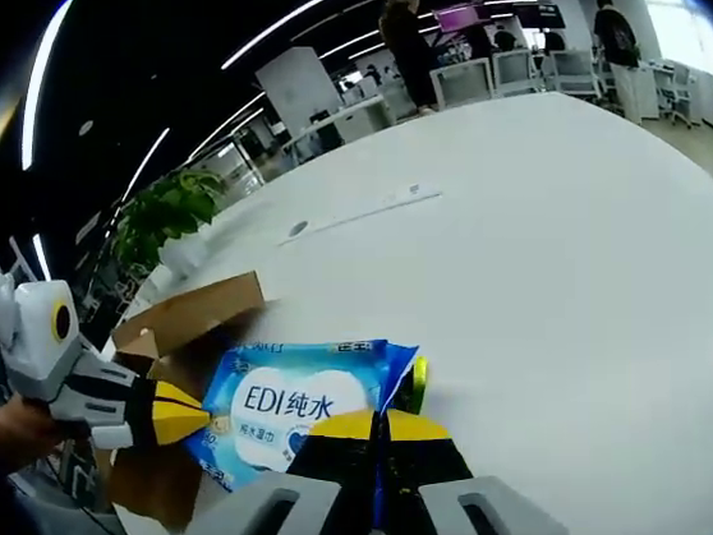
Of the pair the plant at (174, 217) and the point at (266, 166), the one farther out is the point at (266, 166).
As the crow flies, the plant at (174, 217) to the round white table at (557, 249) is 76 centimeters.
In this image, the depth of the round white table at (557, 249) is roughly 18 centimeters.
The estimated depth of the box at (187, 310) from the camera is 22 centimeters.
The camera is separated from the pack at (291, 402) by 15 centimeters.
